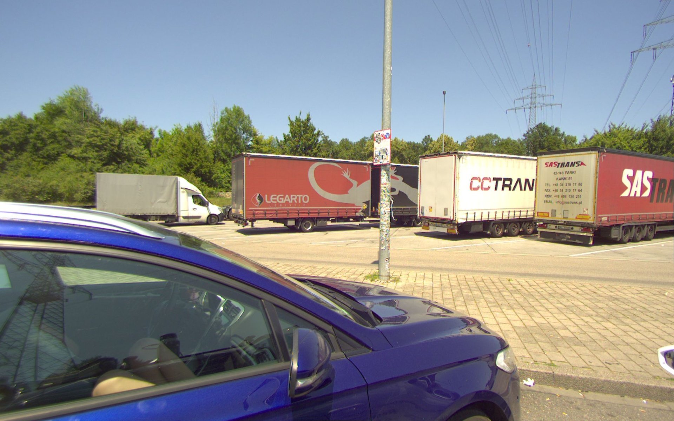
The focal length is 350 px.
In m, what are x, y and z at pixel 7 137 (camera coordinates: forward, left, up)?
(36.75, 35.27, 7.79)

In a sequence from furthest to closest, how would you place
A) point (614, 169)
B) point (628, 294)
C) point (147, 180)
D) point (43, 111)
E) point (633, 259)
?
point (43, 111)
point (147, 180)
point (614, 169)
point (633, 259)
point (628, 294)

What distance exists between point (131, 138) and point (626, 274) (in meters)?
44.5

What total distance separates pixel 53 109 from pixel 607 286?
56.7 m

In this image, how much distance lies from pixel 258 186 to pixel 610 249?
609 inches

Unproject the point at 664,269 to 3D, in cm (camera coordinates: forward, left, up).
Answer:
(907, -853, -141)

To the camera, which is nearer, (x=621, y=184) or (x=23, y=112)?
(x=621, y=184)

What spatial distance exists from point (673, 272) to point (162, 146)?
148ft

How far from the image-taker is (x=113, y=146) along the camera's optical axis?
35575 mm

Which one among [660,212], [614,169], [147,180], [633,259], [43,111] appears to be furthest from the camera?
[43,111]

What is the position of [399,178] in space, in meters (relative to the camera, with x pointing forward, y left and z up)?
(22.36, -3.89, 2.17)

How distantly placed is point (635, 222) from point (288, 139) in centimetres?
3517

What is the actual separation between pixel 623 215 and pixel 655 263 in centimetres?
696

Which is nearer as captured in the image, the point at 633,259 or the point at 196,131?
the point at 633,259

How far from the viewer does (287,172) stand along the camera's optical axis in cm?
1841

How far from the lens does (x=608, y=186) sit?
14884mm

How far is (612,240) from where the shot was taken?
1564 cm

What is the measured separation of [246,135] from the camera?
135ft

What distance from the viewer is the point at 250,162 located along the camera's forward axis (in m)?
17.4

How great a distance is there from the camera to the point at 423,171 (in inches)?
688

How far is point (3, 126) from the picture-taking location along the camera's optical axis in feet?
122

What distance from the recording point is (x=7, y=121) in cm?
3802

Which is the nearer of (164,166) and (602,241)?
(602,241)
